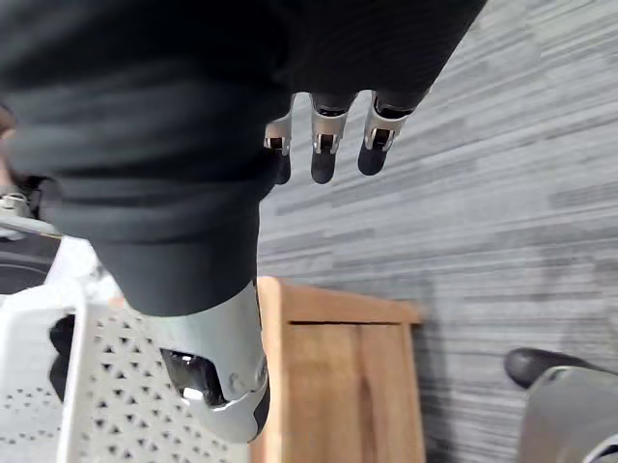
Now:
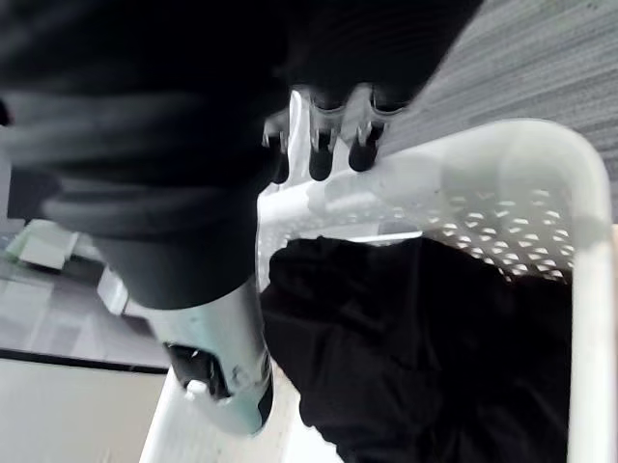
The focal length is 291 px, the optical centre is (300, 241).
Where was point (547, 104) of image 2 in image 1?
hidden
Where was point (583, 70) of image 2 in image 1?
[351, 126]
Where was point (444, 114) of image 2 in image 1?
hidden
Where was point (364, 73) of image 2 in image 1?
on the gripper
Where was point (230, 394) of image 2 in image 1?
on the gripper
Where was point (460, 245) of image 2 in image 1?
hidden
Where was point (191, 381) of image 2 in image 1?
on the gripper
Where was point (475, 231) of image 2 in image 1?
hidden
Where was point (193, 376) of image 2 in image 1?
on the gripper
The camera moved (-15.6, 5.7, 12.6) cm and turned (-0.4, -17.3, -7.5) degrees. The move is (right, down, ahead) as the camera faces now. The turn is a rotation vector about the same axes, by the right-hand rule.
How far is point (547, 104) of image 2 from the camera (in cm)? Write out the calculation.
Same point in image 1: hidden, so can't triangulate
Depth ≈ 56.8 cm
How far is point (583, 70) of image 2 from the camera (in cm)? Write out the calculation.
Same point in image 1: (351, 126)
Lens distortion: too large to triangulate
Depth ≈ 53.2 cm
